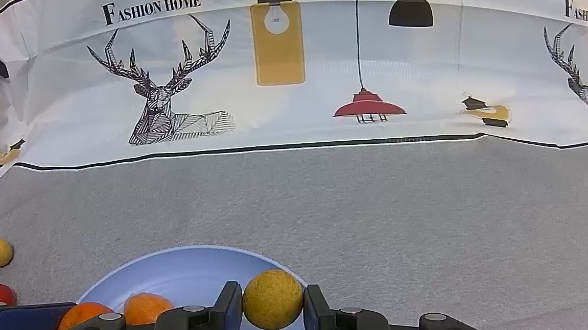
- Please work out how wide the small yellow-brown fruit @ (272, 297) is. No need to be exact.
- ~24 mm
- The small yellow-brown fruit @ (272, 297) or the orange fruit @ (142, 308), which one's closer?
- the small yellow-brown fruit
